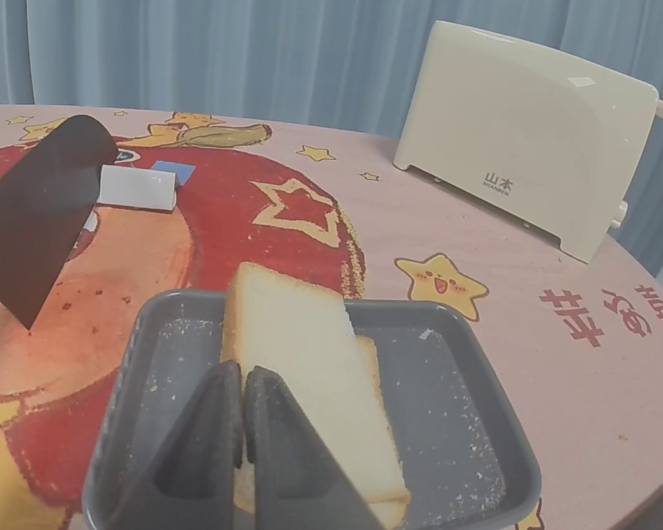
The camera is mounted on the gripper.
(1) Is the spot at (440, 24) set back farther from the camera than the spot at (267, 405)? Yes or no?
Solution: Yes
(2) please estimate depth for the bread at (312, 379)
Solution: About 4.0 in from the camera.
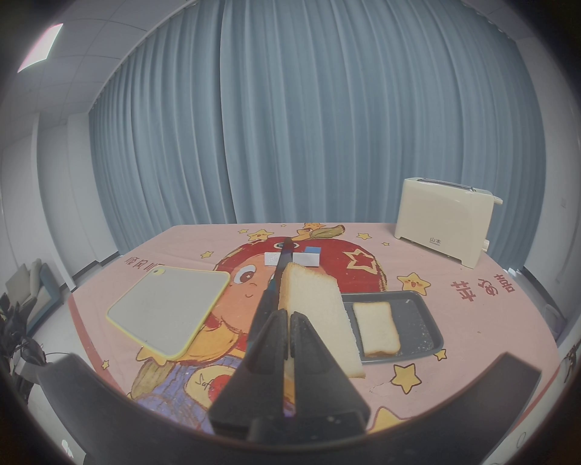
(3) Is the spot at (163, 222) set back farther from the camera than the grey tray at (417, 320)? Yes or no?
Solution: Yes
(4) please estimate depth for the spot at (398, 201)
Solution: About 34.4 in from the camera.
